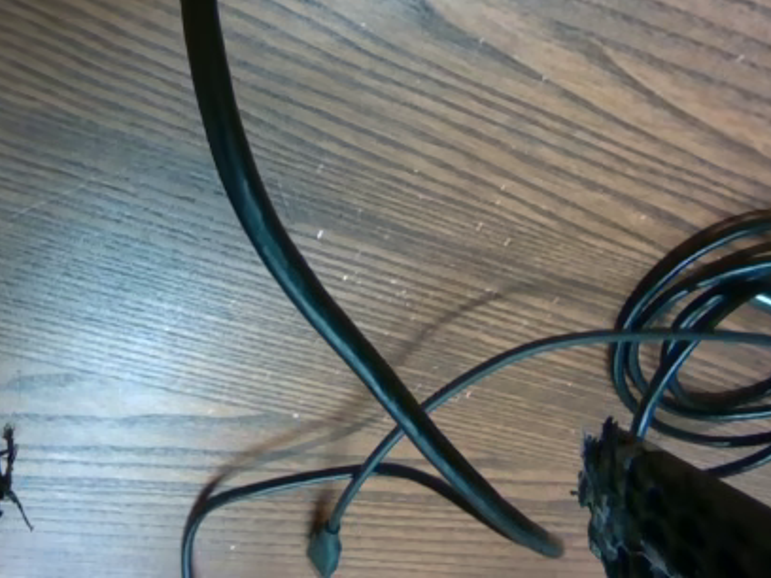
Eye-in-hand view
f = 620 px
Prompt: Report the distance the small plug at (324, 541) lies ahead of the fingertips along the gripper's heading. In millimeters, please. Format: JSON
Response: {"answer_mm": 116}

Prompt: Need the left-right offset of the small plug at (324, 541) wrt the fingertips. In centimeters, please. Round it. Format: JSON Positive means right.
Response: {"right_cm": 1}

